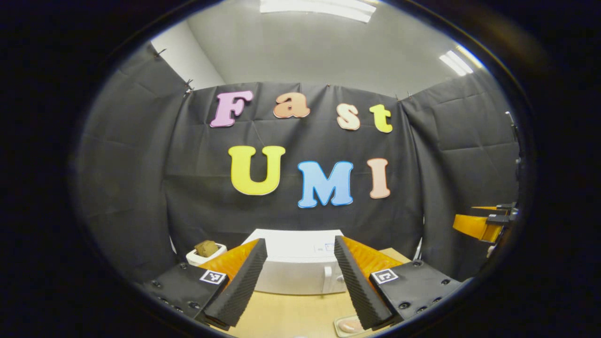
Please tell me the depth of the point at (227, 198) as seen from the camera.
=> Around 31.4 inches.
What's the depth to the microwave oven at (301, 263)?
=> It's about 16.7 inches away.
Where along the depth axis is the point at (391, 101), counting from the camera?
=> I'd say 45.3 inches.
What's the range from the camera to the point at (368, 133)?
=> 41.1 inches.
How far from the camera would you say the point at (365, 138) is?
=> Approximately 40.5 inches.
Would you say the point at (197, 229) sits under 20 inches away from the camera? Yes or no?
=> No
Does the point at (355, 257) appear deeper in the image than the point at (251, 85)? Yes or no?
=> No
